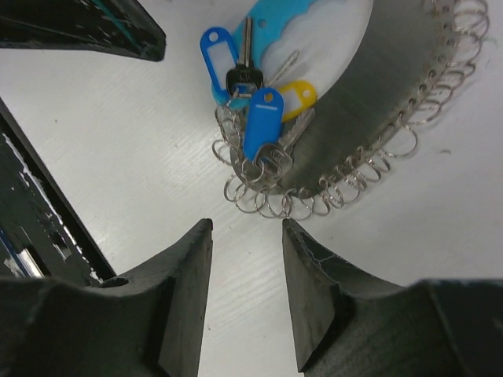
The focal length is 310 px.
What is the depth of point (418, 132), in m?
0.189
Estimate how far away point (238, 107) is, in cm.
20.3
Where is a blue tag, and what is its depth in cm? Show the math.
Pixel: (262, 129)
Edges: (247, 122), (280, 127)
Size in pixels = √((280 − 247)² + (127 − 122)²) = 33 px
Actual size ≈ 2.2 cm
Depth = focal length × actual size / size in pixels = 310 × 2.2 / 33 = 20.7 cm
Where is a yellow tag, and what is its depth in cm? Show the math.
Pixel: (299, 93)
Edges: (288, 84), (302, 112)
Size in pixels = √((302 − 288)² + (112 − 84)²) = 31 px
Actual size ≈ 2.1 cm
Depth = focal length × actual size / size in pixels = 310 × 2.1 / 31 = 21.0 cm
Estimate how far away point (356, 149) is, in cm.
19.8
